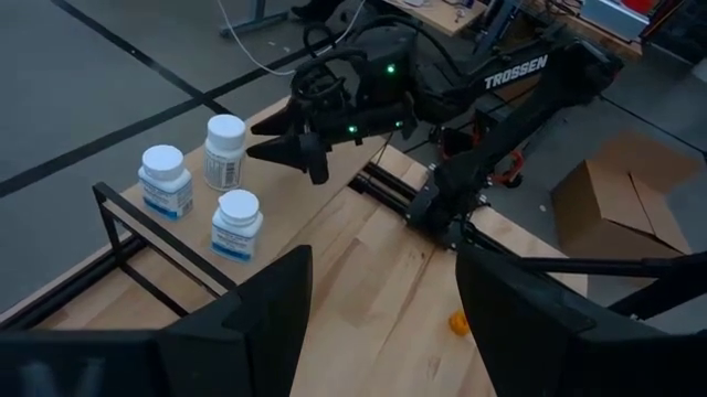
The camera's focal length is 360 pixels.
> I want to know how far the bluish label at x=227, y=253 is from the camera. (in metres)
0.407 metres
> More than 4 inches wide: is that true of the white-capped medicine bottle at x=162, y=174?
No
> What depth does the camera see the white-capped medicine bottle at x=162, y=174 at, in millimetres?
375 millimetres
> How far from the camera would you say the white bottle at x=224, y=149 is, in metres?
0.424 metres
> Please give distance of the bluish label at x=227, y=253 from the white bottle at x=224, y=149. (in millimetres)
122 millimetres
